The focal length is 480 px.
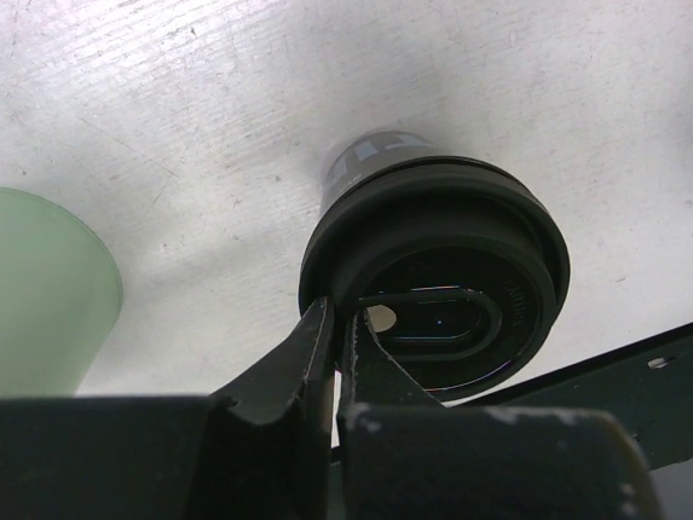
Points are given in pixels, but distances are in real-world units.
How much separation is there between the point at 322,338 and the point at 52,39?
7.38 inches

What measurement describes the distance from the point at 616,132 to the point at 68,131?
271 mm

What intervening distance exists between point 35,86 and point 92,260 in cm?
8.2

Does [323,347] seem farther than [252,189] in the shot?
No

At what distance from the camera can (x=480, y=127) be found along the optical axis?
237mm

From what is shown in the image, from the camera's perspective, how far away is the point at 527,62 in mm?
224

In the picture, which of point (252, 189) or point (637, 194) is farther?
point (637, 194)

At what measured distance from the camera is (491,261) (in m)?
0.13

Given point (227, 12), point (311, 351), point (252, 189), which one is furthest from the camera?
point (252, 189)

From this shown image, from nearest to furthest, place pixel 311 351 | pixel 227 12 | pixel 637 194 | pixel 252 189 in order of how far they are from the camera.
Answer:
1. pixel 311 351
2. pixel 227 12
3. pixel 252 189
4. pixel 637 194

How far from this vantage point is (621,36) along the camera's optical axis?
22.1 centimetres

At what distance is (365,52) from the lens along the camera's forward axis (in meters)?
0.22

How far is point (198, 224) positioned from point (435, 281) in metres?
0.15

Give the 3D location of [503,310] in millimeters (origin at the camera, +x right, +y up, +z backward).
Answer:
(48, -15, -145)

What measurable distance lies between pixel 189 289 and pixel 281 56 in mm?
133

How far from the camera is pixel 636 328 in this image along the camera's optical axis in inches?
12.21

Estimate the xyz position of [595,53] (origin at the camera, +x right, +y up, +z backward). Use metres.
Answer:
(0.120, 0.100, -0.224)

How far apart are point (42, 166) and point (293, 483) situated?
0.755ft

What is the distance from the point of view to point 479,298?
0.14 meters

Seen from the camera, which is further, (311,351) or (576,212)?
(576,212)

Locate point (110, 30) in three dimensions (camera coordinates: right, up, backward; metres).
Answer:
(-0.101, 0.098, -0.202)

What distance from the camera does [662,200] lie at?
0.872ft

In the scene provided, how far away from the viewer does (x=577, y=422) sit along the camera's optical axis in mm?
32
